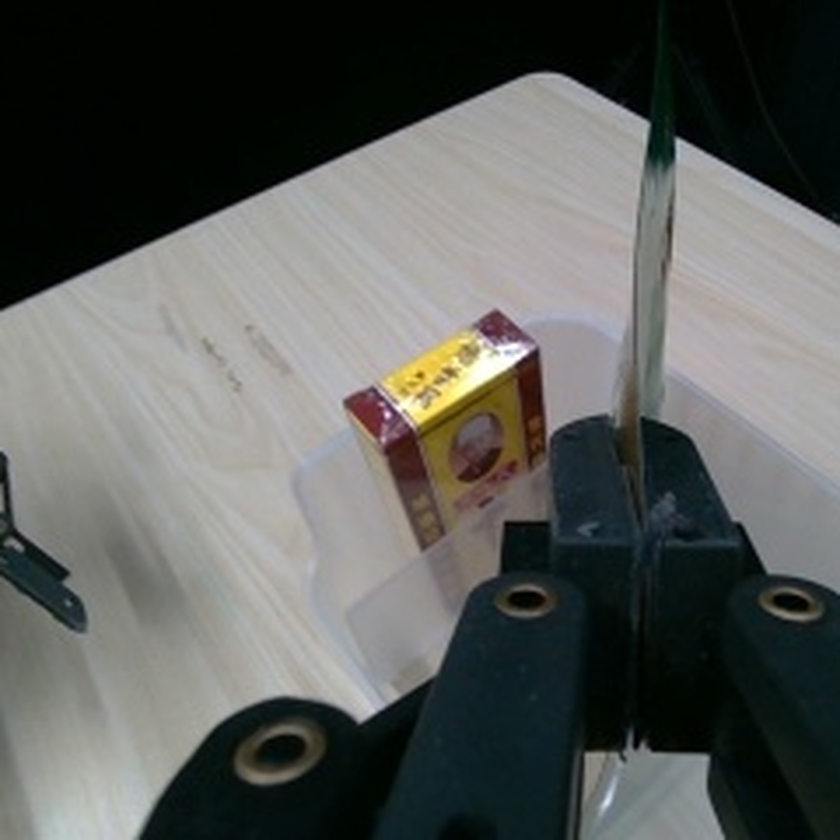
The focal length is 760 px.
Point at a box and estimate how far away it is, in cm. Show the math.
Position in the image: (449, 418)
Endpoints: (376, 478), (541, 379)
Apparent size = sqrt((541 - 376)**2 + (478 - 379)**2) = 192 px
Physical size ~ 6.1 cm
Distance from the camera = focal length * physical size / apparent size = 760 * 6.1 / 192 = 24.1 cm
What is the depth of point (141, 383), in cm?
41.3
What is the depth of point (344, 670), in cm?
30.6
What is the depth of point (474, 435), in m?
0.24
